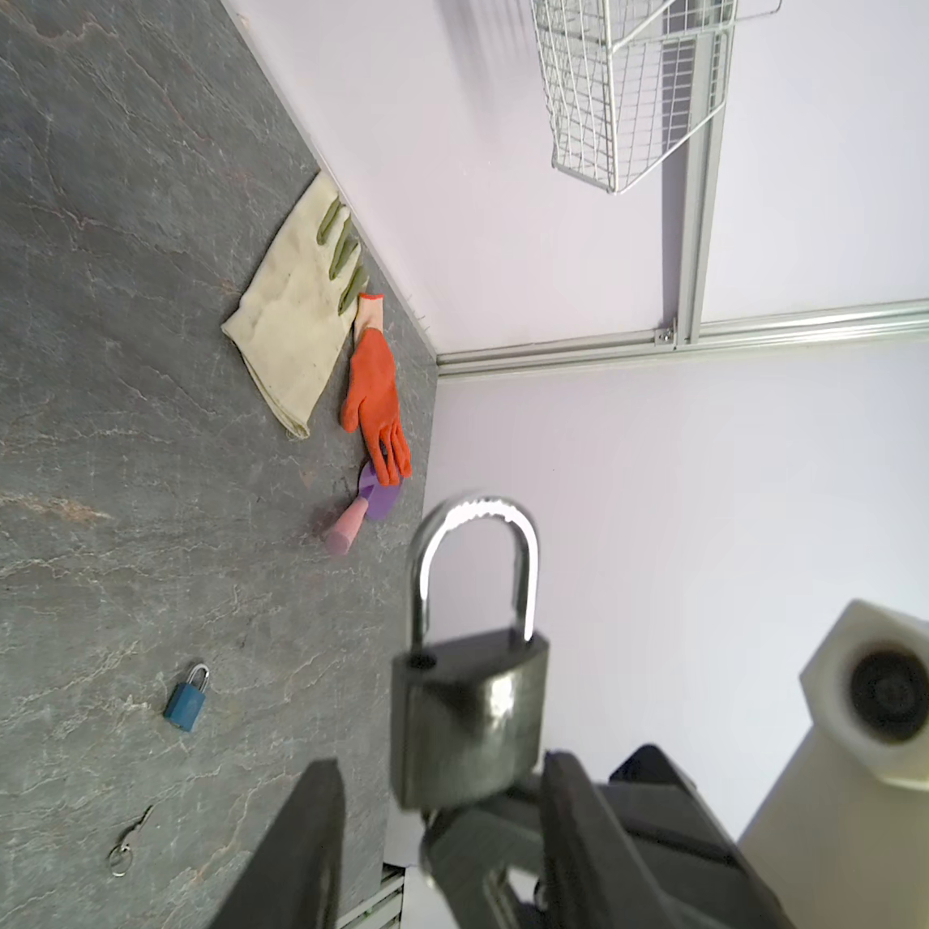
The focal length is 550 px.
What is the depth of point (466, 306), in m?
0.844
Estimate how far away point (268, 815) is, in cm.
48.5
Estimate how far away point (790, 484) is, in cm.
73.9
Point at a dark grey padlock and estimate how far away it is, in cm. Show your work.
Location: (468, 687)
Edges: (407, 652), (547, 657)
Apparent size = sqrt((547 - 407)**2 + (657 - 652)**2) = 140 px
Actual size ~ 2.7 cm
Depth = focal length * actual size / apparent size = 550 * 2.7 / 140 = 10.6 cm
